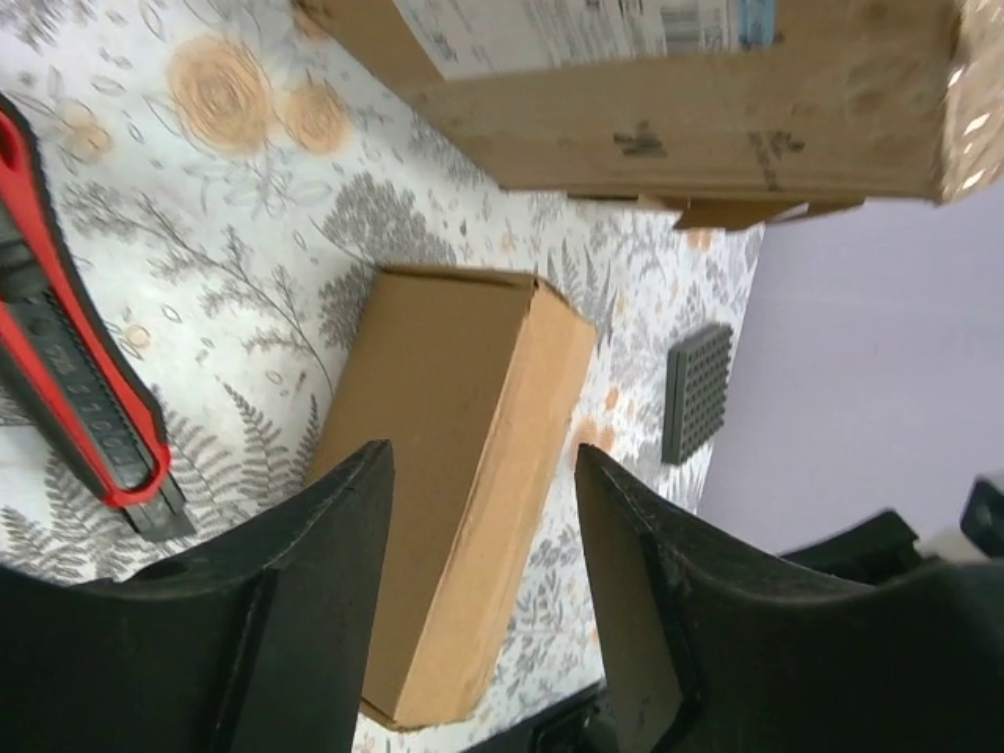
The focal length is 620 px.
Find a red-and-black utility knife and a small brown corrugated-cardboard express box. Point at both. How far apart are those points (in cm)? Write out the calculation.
Red-and-black utility knife: at (65, 369), depth: about 18.8 cm
Small brown corrugated-cardboard express box: at (468, 360), depth: about 25.3 cm
Gap across the image: about 12.3 cm
Depth gap = 25.3 - 18.8 = 6.5 cm
Straight-line distance = sqrt(gap across the image^2 + depth gap^2) = sqrt(12.3^2 + 6.5^2) = 13.9 cm
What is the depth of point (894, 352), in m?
0.754
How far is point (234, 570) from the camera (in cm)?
7.3
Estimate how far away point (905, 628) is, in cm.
3.8
